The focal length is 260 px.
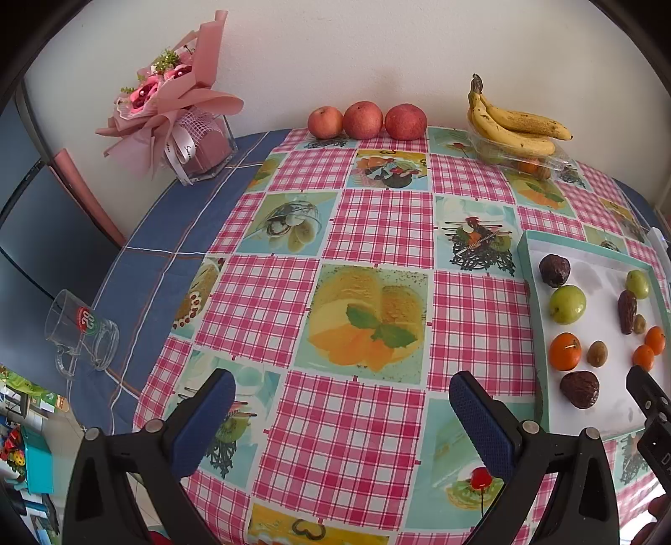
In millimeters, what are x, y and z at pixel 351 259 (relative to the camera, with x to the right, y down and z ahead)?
(12, -37, 266)

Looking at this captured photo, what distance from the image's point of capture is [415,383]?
7.62 inches

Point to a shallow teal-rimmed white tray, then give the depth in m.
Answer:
(529,267), 0.203 m

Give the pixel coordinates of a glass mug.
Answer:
[79,334]

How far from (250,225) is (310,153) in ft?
0.58

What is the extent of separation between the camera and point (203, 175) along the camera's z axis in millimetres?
419

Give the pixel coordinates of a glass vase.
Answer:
(228, 143)

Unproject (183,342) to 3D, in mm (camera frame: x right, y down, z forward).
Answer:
(-174, 53, 245)

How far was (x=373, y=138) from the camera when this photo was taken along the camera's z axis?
403 millimetres

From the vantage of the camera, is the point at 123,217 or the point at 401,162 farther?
the point at 123,217

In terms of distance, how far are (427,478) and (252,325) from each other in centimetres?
20.9

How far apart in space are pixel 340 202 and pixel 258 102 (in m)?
0.38

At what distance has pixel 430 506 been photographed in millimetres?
137

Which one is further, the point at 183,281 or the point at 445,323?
the point at 183,281

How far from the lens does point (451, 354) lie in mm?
201

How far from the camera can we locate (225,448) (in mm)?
179

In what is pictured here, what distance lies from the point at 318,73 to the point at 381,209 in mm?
348

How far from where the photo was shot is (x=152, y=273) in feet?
1.04

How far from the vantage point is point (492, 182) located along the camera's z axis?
0.29 m

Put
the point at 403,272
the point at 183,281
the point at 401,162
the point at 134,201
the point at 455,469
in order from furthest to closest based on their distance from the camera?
the point at 134,201 > the point at 401,162 > the point at 183,281 > the point at 403,272 > the point at 455,469
